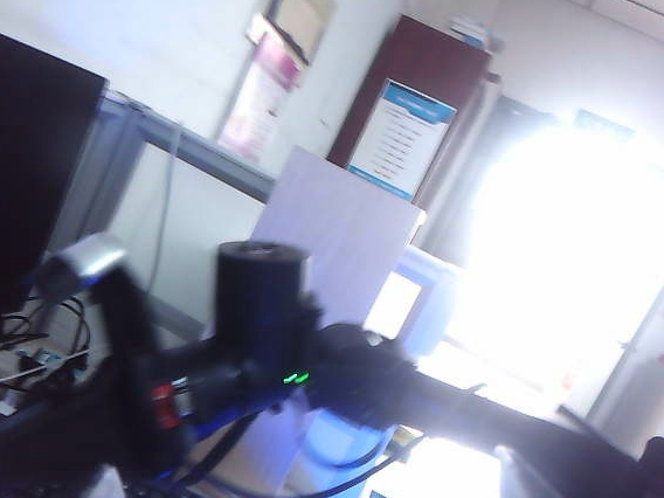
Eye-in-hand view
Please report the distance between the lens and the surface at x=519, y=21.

Estimated at 284.4cm.

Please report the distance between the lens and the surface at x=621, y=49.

Estimated at 273.1cm.

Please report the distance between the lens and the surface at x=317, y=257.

Estimated at 71.8cm.

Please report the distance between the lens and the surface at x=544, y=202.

Estimated at 277.1cm.

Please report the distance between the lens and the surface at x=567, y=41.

Estimated at 278.8cm.

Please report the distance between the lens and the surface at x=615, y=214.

Estimated at 270.7cm.

